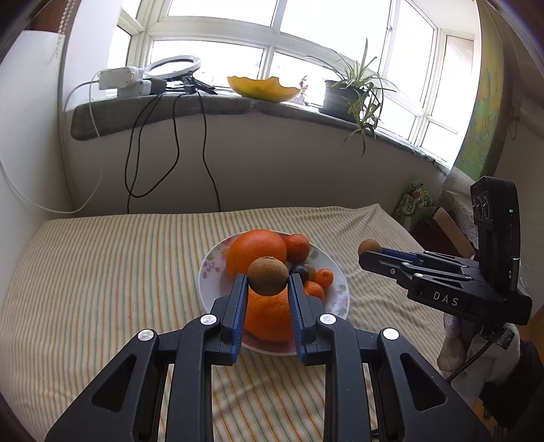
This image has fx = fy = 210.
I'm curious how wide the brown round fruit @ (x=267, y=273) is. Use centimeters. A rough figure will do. approx. 2 centimeters
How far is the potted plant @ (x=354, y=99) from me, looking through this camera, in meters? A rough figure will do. approx. 0.44 meters
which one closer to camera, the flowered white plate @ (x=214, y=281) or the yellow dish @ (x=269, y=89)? the flowered white plate
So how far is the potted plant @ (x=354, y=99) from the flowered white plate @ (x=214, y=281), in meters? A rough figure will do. approx. 0.54 meters
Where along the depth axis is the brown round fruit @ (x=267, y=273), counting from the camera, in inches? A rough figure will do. approx. 4 inches
